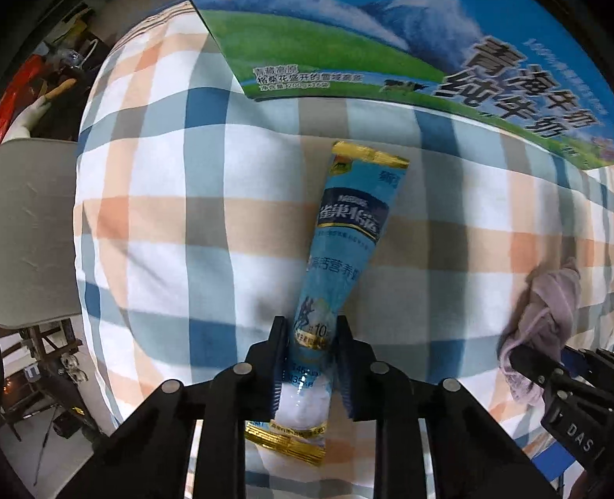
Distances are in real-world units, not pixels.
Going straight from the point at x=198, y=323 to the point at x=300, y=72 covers 151 mm.
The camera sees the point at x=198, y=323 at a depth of 131 mm.
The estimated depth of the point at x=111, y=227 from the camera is 131 mm.
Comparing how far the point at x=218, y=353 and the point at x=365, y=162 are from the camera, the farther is the point at x=218, y=353.
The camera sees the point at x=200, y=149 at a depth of 129 mm.
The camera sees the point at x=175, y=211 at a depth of 131 mm.
